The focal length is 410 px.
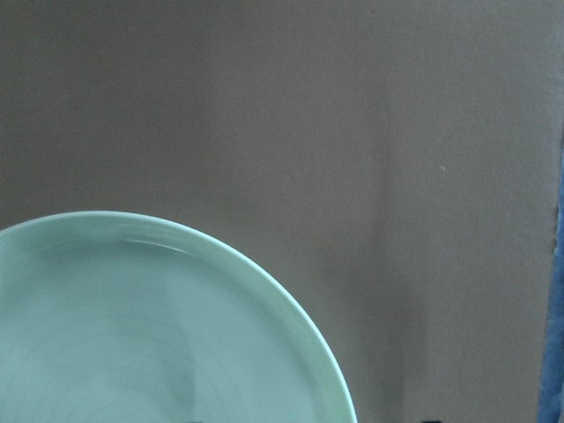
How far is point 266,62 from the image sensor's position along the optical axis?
0.164 meters

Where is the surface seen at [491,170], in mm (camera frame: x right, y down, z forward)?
(83, -17, 162)

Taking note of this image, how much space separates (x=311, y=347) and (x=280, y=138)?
3.23 inches

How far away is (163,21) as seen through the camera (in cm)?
16.5

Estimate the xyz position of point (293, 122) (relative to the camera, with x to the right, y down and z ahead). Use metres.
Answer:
(0.005, -0.036, 0.164)

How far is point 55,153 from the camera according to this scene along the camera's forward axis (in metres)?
0.167

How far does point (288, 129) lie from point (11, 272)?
0.121 m

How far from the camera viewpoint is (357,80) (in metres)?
0.163

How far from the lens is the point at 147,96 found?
0.543 feet

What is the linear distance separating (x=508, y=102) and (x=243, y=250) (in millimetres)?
120

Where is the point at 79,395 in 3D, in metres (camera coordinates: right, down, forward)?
(-0.080, 0.072, 0.161)

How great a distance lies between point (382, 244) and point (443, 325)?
4.0 centimetres

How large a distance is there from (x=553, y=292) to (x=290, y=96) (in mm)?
130

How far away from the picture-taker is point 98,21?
0.165 meters

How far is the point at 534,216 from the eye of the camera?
6.34 inches

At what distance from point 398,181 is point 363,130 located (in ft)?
0.081

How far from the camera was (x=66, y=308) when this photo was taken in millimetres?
161

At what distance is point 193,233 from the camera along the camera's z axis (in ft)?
0.510
